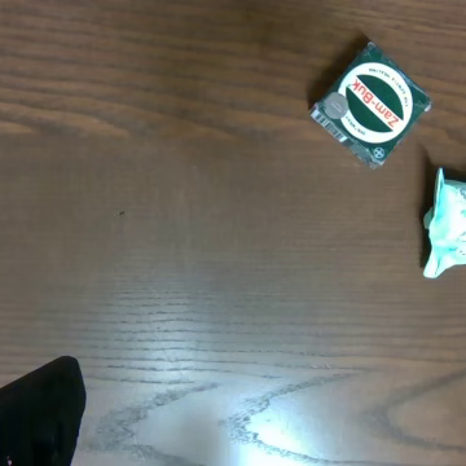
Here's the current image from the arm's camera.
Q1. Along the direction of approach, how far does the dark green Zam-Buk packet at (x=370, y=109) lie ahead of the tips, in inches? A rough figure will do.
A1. It's 9 inches.

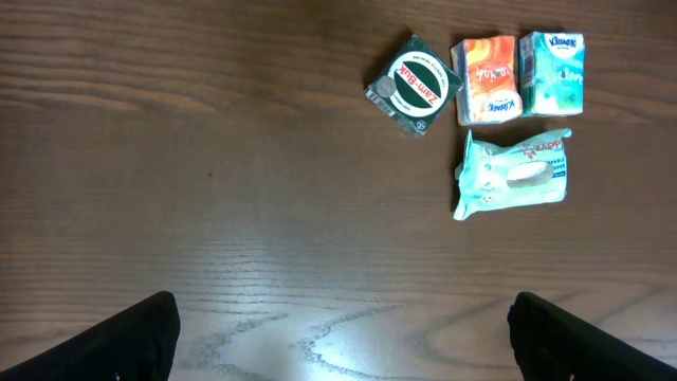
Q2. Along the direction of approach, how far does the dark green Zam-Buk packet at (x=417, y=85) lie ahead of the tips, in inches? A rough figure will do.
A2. It's 9 inches.

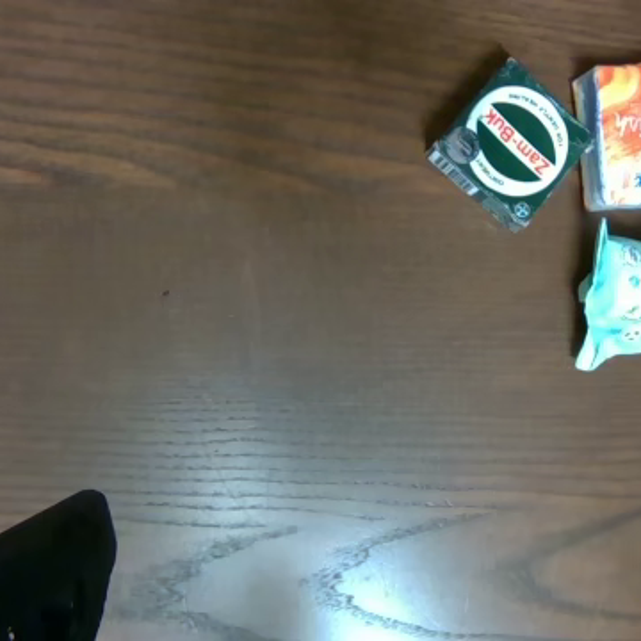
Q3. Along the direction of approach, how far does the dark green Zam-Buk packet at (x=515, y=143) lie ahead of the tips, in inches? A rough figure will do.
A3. It's 9 inches.

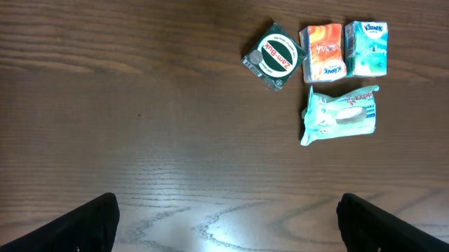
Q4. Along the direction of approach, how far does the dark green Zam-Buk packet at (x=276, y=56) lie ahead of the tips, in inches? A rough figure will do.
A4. It's 9 inches.

